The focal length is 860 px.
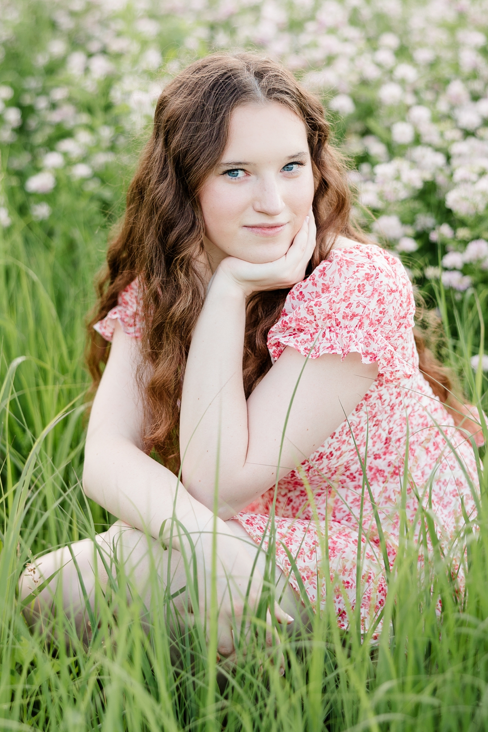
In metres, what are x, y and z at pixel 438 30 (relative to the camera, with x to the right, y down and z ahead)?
(0.82, -1.42, 3.58)

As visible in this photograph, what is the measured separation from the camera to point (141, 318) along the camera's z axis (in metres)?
2.00

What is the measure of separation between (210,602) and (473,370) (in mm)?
983

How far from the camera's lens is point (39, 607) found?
1.70 m

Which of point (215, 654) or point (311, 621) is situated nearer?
point (215, 654)

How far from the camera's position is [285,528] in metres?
1.78

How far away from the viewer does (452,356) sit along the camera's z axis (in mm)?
2162

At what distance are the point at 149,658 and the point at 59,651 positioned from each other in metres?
0.18

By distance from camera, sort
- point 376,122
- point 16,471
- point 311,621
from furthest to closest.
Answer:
point 376,122 → point 16,471 → point 311,621

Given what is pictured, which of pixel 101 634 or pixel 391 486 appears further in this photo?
pixel 391 486

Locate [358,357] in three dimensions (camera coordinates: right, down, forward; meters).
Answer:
(0.23, -0.02, 1.72)

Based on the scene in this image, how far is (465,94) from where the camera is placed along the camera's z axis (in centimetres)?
312

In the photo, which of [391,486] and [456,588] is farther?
[391,486]

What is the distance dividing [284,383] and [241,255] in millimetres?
284

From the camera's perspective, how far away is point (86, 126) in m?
3.67

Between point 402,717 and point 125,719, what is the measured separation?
0.48 meters

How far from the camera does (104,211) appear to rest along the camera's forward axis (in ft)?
10.7

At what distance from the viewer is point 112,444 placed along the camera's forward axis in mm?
1839

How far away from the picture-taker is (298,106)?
1809mm

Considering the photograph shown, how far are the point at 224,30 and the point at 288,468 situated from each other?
10.3ft

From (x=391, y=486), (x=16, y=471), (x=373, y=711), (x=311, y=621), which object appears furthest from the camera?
(x=16, y=471)

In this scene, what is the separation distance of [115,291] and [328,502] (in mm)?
801

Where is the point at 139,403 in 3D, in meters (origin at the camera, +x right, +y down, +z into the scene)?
(-0.24, 0.08, 1.96)
